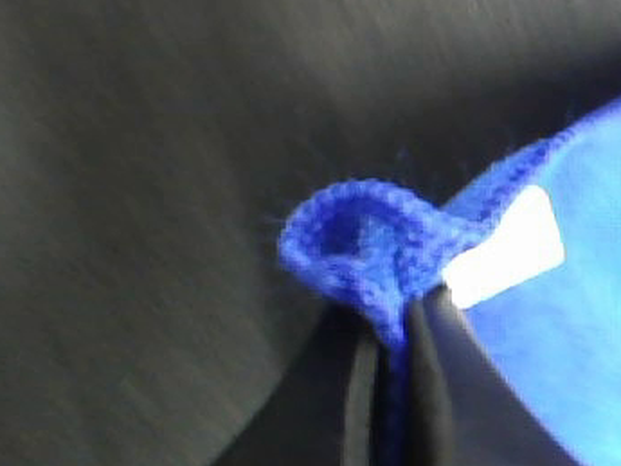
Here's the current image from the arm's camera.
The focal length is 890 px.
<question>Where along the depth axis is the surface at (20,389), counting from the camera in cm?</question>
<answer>~17.5 cm</answer>
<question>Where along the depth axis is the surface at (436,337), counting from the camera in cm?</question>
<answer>~10.2 cm</answer>
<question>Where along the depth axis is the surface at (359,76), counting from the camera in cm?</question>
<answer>~18.5 cm</answer>
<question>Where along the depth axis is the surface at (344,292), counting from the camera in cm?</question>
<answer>~10.9 cm</answer>
